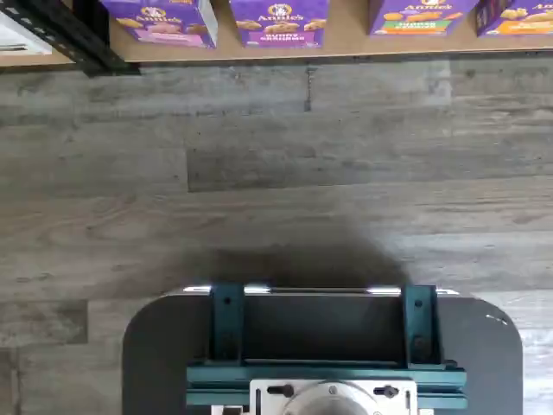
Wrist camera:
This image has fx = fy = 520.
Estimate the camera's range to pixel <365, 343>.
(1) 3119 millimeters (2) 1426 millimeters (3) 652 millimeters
3
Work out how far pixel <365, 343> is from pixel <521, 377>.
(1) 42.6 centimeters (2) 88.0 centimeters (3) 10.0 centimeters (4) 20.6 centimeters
4
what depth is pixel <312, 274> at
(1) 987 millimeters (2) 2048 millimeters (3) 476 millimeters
1
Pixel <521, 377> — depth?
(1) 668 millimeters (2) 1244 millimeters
1
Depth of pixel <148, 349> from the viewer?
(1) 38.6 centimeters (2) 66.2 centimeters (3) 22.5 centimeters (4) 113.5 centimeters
2
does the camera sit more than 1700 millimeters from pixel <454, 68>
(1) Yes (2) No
2
